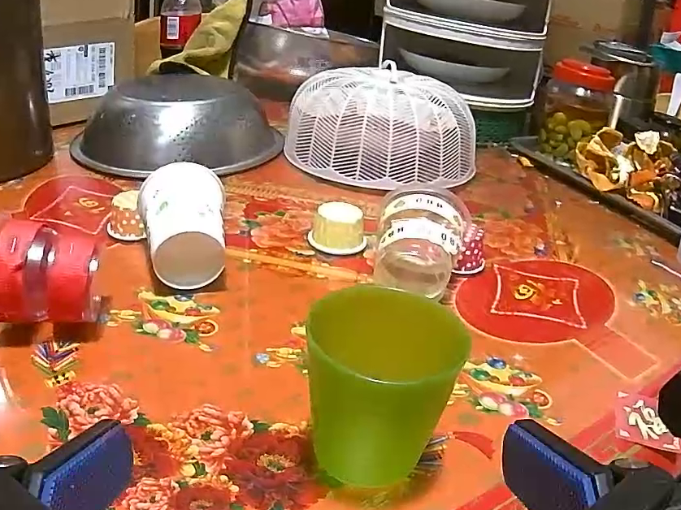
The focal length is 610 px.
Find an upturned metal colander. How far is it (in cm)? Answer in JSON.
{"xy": [179, 127], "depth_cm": 61.6}
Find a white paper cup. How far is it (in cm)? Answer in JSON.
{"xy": [183, 224], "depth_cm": 40.2}
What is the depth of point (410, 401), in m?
0.246
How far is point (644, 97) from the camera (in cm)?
71.5
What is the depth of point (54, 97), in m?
0.707
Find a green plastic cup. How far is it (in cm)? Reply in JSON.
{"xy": [382, 386], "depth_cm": 24.0}
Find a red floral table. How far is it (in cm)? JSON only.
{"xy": [601, 362], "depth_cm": 39.8}
